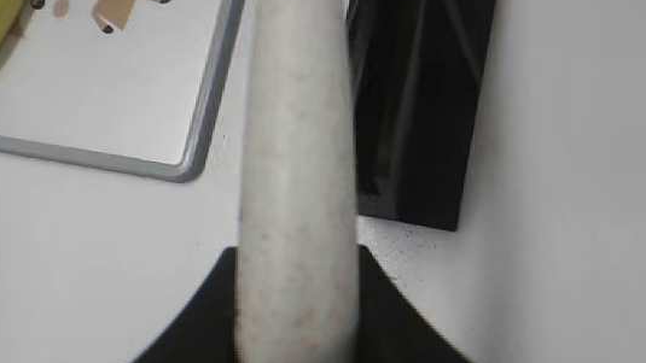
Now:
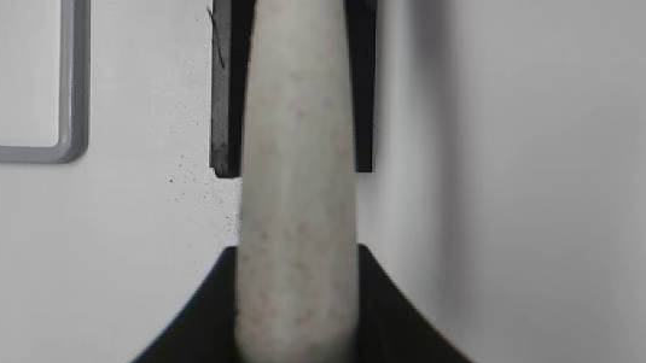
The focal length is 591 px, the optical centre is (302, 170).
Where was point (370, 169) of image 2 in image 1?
[454, 228]
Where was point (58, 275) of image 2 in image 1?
[152, 281]
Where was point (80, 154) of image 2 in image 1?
[195, 176]
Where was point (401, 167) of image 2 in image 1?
[487, 231]
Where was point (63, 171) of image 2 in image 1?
[178, 188]
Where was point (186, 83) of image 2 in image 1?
hidden
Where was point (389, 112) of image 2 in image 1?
[481, 179]
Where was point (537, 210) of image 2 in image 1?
[621, 296]
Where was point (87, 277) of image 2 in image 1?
[177, 287]
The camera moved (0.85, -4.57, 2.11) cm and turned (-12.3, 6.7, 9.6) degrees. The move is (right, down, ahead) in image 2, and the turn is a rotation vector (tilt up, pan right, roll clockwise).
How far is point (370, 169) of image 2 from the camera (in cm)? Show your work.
Same point in image 1: (454, 228)
Lens distortion: small
Without the rotation = (454, 228) rotated by (12.3, -6.7, -9.6) degrees = (380, 81)
Shift in y = 81 - 169 = -88 px
Pixels from centre = 81 - 170 = -89 px
Depth = (focal length * move down - pixels from centre * move ahead) / shift = (591 * (-4.57) - (-89) * 2.11) / (-88) = (-2700.87 - (-187.79)) / (-88) = -2513.08 / (-88) = 28.6 cm
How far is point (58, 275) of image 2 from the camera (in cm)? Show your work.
Same point in image 1: (152, 281)
Lens distortion: small
Without the rotation = (152, 281) rotated by (12.3, -6.7, -9.6) degrees = (91, 184)
Shift in y = 184 - 275 = -91 px
Pixels from centre = 184 - 170 = 14 px
Depth = (focal length * move down - pixels from centre * move ahead) / shift = (591 * (-4.57) - 14 * 2.11) / (-91) = (-2700.87 - 29.54) / (-91) = -2730.41 / (-91) = 30.0 cm
